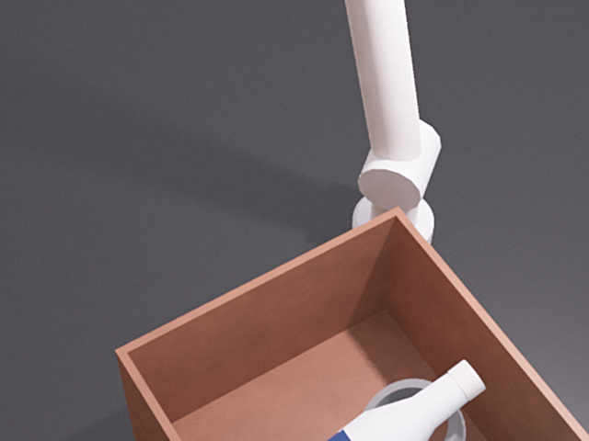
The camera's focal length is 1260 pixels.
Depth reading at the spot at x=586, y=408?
1.3 meters
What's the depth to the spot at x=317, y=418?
1.2 meters
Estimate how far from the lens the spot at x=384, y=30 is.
1.1 meters
